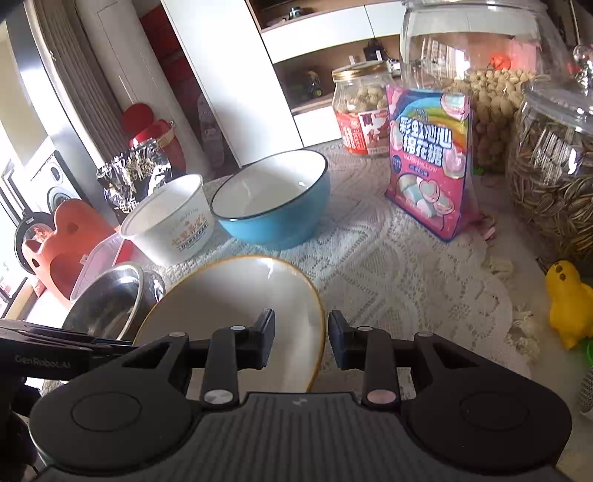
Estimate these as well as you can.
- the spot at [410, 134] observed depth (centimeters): 25.1
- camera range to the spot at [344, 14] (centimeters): 103.4
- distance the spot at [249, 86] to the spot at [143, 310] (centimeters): 151.4
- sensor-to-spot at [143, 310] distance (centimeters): 23.5
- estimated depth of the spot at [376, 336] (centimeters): 8.9
